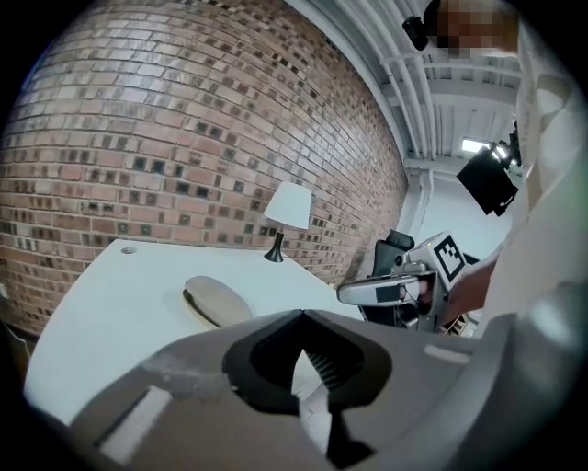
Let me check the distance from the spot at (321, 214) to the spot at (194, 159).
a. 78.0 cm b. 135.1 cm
a.
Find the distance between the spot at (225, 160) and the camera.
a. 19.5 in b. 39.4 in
a.
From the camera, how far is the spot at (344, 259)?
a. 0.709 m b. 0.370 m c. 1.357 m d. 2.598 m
c.
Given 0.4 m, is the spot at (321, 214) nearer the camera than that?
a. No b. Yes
a.
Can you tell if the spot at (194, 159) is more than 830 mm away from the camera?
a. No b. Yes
a.
